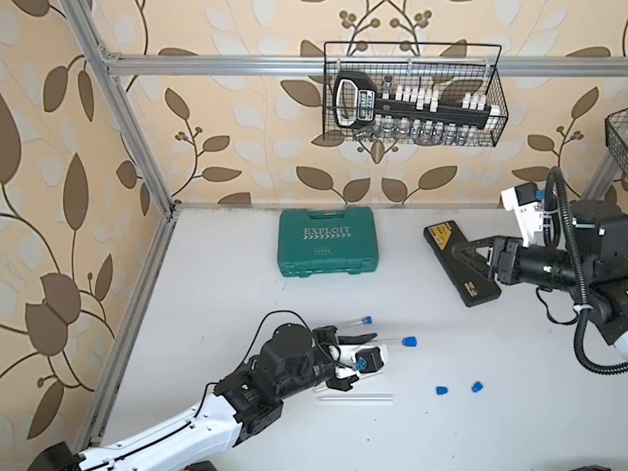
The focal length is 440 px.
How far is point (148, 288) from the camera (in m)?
1.08
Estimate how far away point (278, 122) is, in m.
1.05
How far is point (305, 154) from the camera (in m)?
1.13
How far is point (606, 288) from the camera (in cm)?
51.7
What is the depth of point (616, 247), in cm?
53.0
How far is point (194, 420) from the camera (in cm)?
53.6
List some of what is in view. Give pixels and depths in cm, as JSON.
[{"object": "green plastic tool case", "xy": [313, 240], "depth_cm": 108.9}, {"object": "black socket holder rail", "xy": [356, 104], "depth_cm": 86.3}, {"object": "aluminium frame post", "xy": [127, 106], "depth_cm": 102.0}]
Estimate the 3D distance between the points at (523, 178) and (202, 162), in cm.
86.5
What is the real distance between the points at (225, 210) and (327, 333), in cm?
66.0
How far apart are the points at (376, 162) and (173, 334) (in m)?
0.65
